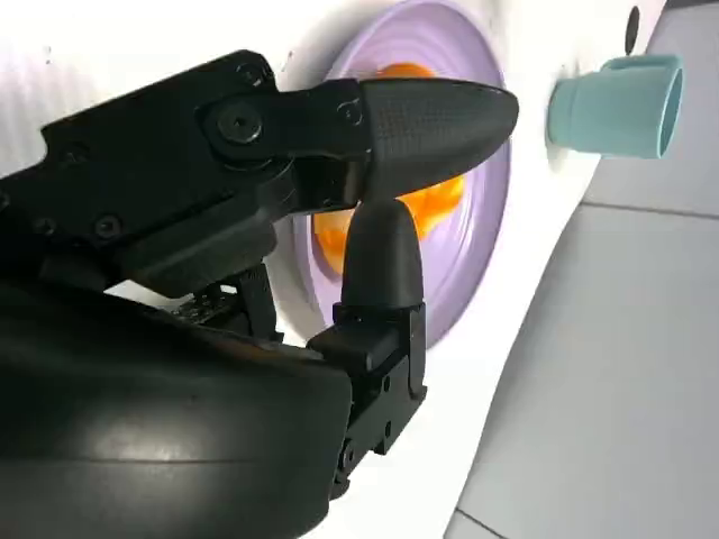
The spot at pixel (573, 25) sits three hundred sixty-eight millimetres from the camera.
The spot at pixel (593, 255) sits four hundred seventy-three millimetres from the camera.
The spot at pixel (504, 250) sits three hundred seventy-five millimetres from the camera.
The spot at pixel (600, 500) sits three hundred seventy-seven millimetres from the camera.
